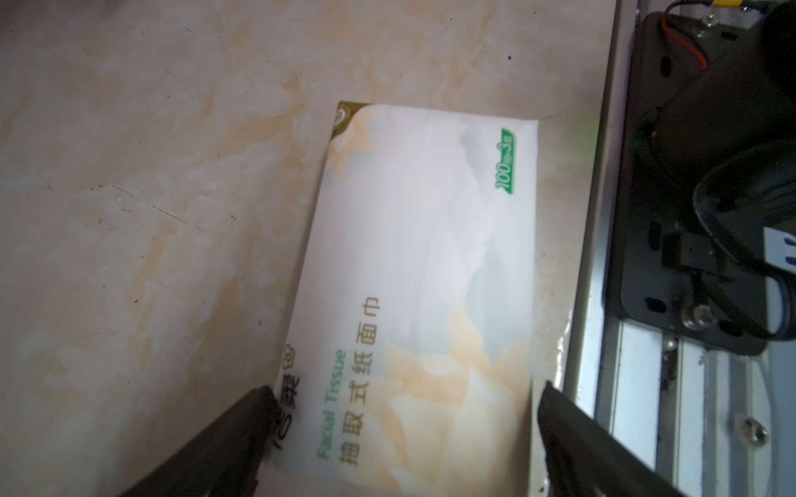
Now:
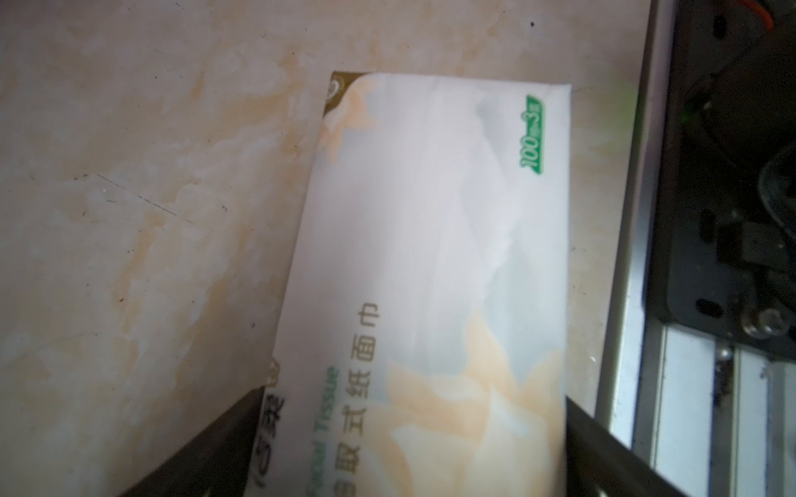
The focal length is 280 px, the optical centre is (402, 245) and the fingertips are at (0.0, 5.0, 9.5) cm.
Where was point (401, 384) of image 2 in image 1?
[398, 362]
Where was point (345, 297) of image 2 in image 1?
[351, 293]
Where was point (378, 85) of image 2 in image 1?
[379, 115]
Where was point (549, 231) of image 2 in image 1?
[518, 240]
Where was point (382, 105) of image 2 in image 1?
[383, 133]
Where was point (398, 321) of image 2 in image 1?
[395, 312]
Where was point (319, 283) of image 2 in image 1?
[329, 281]
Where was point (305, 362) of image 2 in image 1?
[318, 346]
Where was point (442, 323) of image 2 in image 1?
[431, 313]
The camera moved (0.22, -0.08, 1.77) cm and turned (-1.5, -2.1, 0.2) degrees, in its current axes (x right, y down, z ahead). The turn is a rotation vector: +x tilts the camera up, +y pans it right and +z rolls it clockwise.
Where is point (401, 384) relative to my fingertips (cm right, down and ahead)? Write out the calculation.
Same point in image 1: (398, 362)
Lens distortion: small
Corrected for the turn = (398, 362) rotated by (1.5, 2.1, -0.2) degrees = (409, 353)
Disparity in y = 353 − 384 = -31 px
Pixels from centre = 353 − 245 = 108 px
Depth = (focal length × move down − pixels from centre × move ahead) ÷ disparity = (280 × (-0.08) − 108 × 1.77) ÷ (-31) = (-22.4 − 191.16) ÷ (-31) = -213.56 ÷ (-31) = 6.9 cm
Right of the camera ≈ 0.0 cm
Down from the camera ≈ 3.2 cm
From the fingertips = (right, down, depth) − fingertips = (0.0, 3.2, 6.9) − (0.0, 5.0, 9.5) = (0.0, -1.8, -2.6) cm
Would the fingertips close on that exact spot? no
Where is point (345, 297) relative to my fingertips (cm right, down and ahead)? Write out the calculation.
Same point in image 1: (351, 293)
Lens distortion: small
Corrected for the turn = (351, 293) rotated by (1.5, 2.1, -0.2) degrees = (362, 285)
Disparity in x = 362 − 345 = 17 px
Pixels from centre = 362 − 402 = -40 px
Depth = (focal length × move right − pixels from centre × move ahead) ÷ disparity = (280 × 0.22 − (-40) × 1.77) ÷ 17 = (61.6 − (-70.8)) ÷ 17 = 132.4 ÷ 17 = 7.8 cm
Right of the camera = (x − centre x) × depth ÷ focal length = (345 − 402) × 7.8 ÷ 280 = -1.6 cm
Down from the camera = (y − centre y) × depth ÷ focal length = (297 − 245) × 7.8 ÷ 280 = 1.4 cm
From the fingertips = (right, down, depth) − fingertips = (-1.6, 1.4, 7.8) − (0.0, 5.0, 9.5) = (-1.6, -3.6, -1.7) cm
Would the fingertips close on that exact spot? no
